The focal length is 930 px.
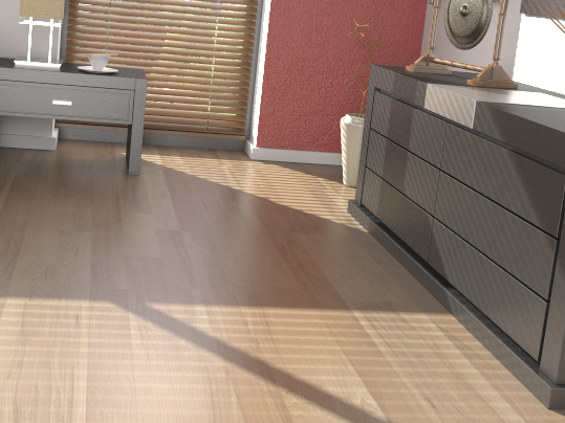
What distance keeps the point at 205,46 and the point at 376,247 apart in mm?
1818

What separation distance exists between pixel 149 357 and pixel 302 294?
0.67 metres

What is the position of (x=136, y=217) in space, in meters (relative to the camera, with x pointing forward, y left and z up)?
(3.35, 0.53, -0.02)

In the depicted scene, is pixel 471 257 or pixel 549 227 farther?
pixel 471 257

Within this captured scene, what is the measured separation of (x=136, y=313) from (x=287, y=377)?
1.62 ft

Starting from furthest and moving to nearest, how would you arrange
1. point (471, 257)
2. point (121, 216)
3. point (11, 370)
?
point (121, 216), point (471, 257), point (11, 370)

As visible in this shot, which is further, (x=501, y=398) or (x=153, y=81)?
(x=153, y=81)

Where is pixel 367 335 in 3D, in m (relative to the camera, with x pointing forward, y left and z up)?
(2.46, -0.22, -0.32)

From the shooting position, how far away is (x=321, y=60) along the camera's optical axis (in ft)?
15.1

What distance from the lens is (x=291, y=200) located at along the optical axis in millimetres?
3875

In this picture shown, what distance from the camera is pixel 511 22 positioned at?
3.71 meters

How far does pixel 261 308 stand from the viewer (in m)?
2.57

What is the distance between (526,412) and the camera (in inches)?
83.3

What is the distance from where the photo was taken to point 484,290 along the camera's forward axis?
253 centimetres

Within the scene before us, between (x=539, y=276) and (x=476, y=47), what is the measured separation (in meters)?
2.00

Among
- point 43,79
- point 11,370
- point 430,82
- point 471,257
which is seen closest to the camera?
point 11,370

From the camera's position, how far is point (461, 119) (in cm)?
273

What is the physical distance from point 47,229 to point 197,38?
1.87 metres

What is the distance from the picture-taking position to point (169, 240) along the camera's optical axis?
3113 mm

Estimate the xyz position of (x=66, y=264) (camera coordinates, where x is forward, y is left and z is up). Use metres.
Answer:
(2.75, 0.64, -0.16)

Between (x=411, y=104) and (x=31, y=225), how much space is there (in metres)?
1.36

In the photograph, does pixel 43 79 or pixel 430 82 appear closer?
pixel 430 82

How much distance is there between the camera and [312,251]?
125 inches
